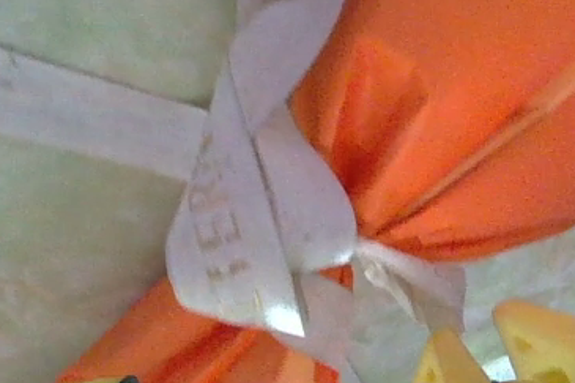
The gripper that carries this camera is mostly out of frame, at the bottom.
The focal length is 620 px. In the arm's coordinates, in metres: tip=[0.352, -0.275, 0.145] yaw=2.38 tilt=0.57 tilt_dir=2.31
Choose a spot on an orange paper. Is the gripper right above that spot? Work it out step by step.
Orange paper: at (522, 49)
Spot straight below the gripper: (89, 90)
Gap right in the image ≈ 0.101 m
Gap up in the image ≈ 0.017 m
Image right, in the arm's axes = (cos(yaw), sin(yaw)) = (cos(2.38), sin(2.38)) = (-0.724, 0.690)
Image up, in the arm's axes = (-sin(yaw), cos(yaw)) = (-0.690, -0.724)
Move = gap right × image right + gap up × image up = 0.101 × (-0.724, 0.690) + 0.017 × (-0.690, -0.724) = (-0.085, 0.057) m
Goal = tip + move = (0.352, -0.275) + (-0.085, 0.057) = (0.267, -0.218) m
Length of the move = √((-0.085)² + 0.057²) = 0.102 m
Lined up (within 0.02 m)? 0.102 ≥ 0.02, so no
